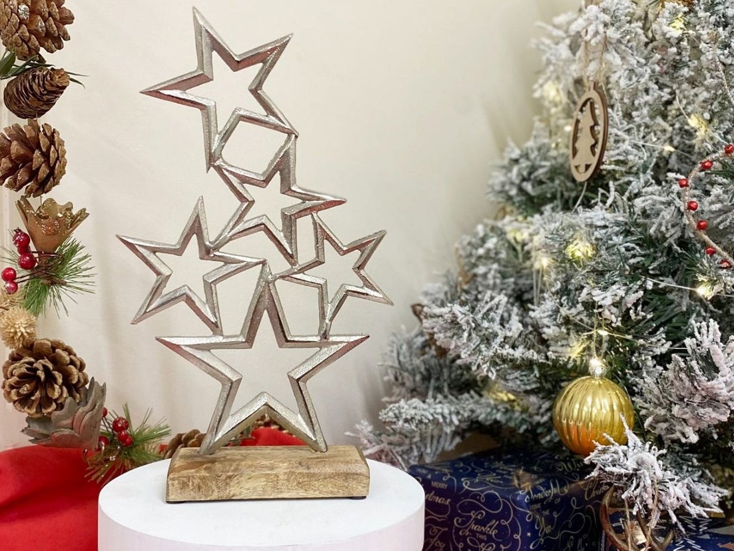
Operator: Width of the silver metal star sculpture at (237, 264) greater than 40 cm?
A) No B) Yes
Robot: A) No
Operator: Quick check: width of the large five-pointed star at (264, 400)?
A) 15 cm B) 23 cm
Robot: A) 15 cm
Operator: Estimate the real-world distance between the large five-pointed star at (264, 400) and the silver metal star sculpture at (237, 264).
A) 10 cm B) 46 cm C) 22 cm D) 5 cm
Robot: A) 10 cm
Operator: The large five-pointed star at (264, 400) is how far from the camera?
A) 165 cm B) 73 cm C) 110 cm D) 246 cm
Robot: C) 110 cm
